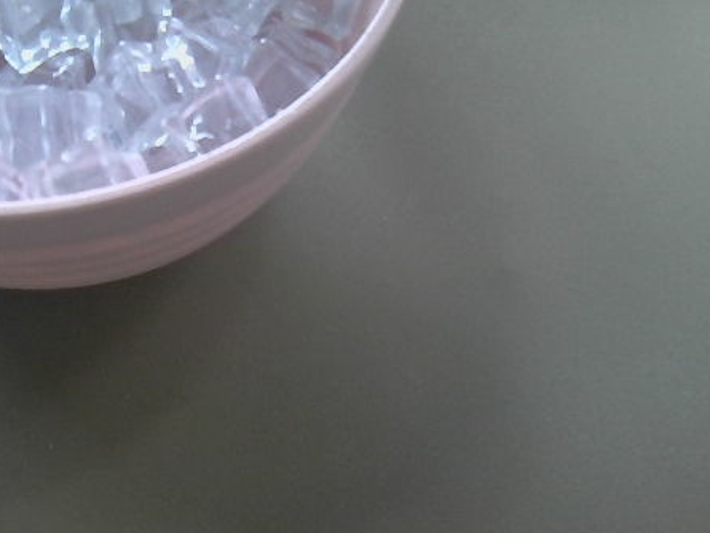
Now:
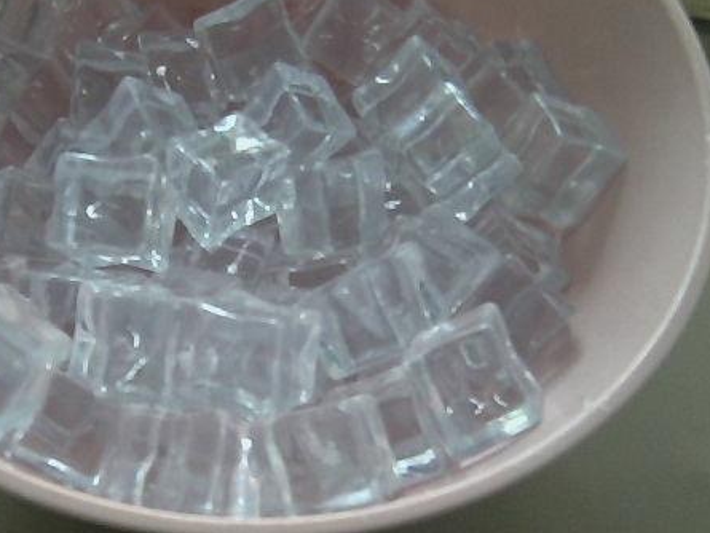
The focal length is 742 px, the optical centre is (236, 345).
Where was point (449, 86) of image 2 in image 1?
out of view
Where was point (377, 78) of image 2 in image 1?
out of view
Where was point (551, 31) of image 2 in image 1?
out of view
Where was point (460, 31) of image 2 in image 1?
out of view
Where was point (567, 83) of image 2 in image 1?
out of view
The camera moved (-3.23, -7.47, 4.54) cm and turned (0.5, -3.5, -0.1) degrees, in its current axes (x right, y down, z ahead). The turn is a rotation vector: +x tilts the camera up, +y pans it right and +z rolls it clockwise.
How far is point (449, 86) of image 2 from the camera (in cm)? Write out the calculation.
Match in image 1: out of view, so can't triangulate
Estimated depth ≈ 18.8 cm
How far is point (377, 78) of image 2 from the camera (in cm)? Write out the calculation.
Match in image 1: out of view, so can't triangulate
Estimated depth ≈ 20.4 cm
